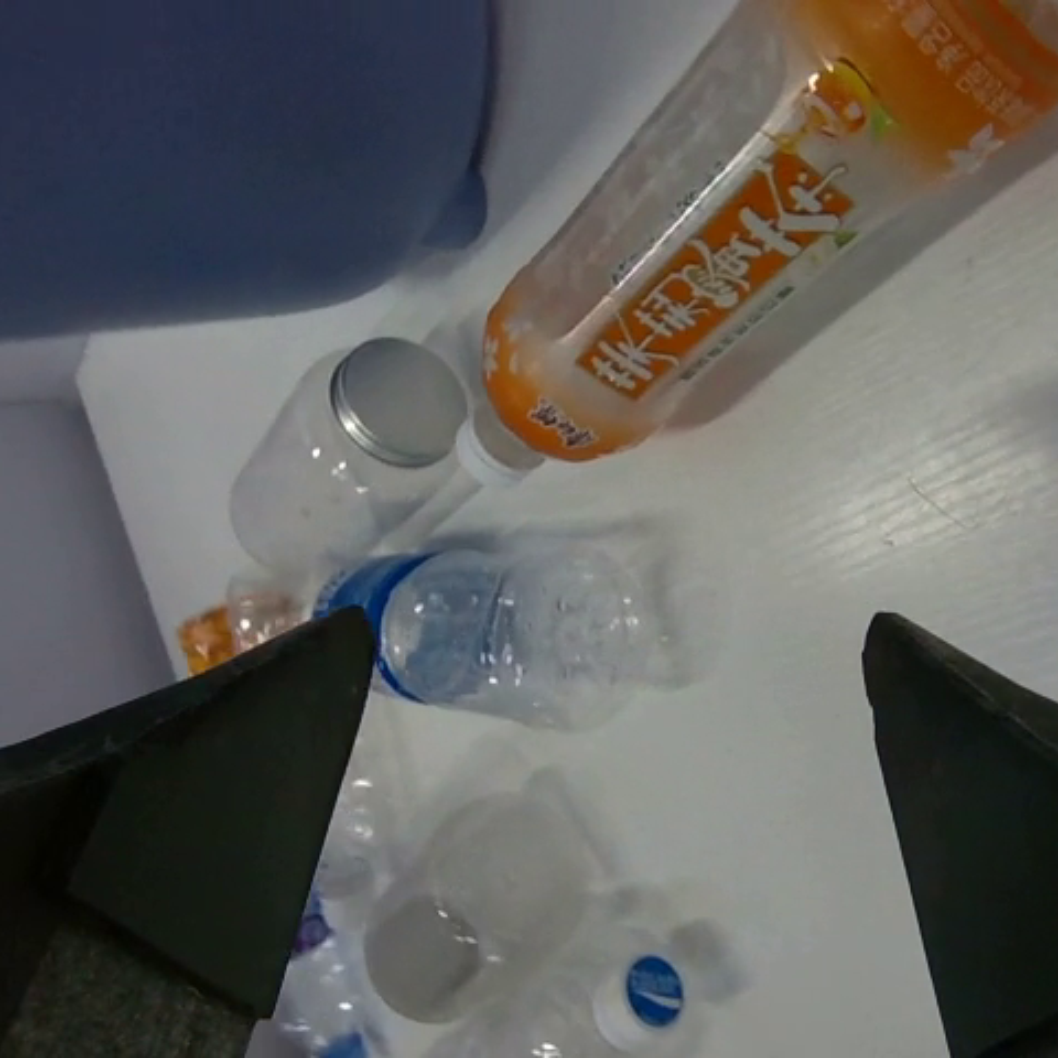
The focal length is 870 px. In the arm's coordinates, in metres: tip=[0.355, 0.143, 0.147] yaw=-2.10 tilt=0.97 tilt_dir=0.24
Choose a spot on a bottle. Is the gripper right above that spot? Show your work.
Bottle: pixel (827, 111)
Where the gripper would land: (950, 520)
Offset right in the picture: about 0.001 m
Offset up in the picture: about 0.092 m
Picture right, in the arm's axes = (cos(yaw), sin(yaw)) = (cos(-2.10), sin(-2.10)) = (-0.505, -0.863)
Picture up, in the arm's axes = (-sin(yaw), cos(yaw)) = (0.863, -0.505)
Move = offset right * picture right + offset up * picture up = 0.001 * (-0.505, -0.863) + 0.092 * (0.863, -0.505) = (0.079, -0.047) m
Goal = tip + move = (0.355, 0.143) + (0.079, -0.047) = (0.434, 0.096) m
Distance to move = sqrt(0.079^2 + (-0.047)^2) = 0.092 m
Lined up (within 0.02 m)? 0.092 >= 0.02, so no
